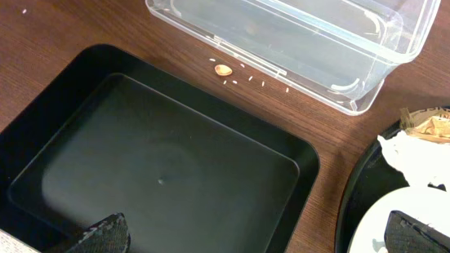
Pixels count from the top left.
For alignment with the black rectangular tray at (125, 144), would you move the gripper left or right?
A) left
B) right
A

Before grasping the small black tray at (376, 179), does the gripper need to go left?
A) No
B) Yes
A

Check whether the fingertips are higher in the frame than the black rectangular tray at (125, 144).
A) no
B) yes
A

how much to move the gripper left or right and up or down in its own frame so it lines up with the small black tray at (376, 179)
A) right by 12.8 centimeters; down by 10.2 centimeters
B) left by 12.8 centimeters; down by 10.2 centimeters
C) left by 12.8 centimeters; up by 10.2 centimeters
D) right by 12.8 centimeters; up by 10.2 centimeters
A

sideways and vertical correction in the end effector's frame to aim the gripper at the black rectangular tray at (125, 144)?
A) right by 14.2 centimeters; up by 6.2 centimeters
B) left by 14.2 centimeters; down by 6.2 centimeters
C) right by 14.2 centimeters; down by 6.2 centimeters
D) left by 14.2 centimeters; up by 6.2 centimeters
B

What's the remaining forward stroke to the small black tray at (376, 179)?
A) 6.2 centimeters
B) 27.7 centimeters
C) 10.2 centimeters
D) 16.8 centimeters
D

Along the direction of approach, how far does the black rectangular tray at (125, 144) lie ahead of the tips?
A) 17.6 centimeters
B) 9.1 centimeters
A

